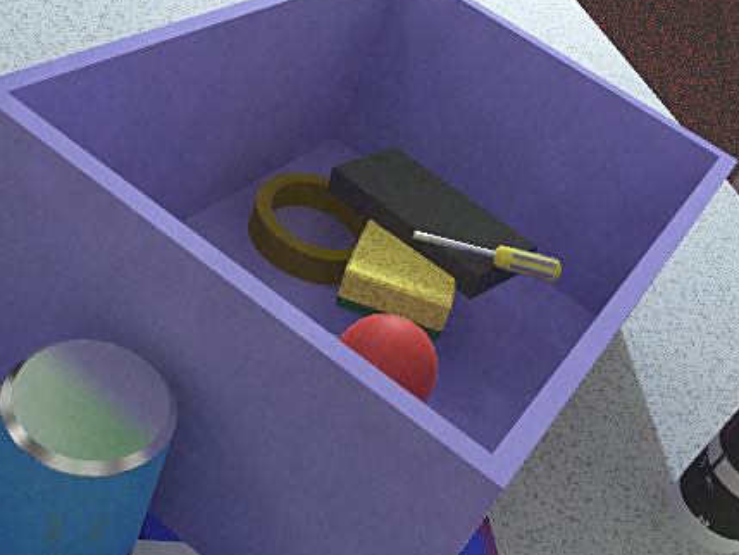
Is it the case that the sponge at (395, 281) lies farther from the camera than the spot at (181, 474)? Answer in JSON.
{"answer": true}

how about the spot at (476, 90), is it farther than 100 cm from the camera
Answer in JSON.
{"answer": false}

What's the distance from my viewpoint to the spot at (576, 202)? (in cm) No need to be exact. Answer in JSON.
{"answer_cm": 74}

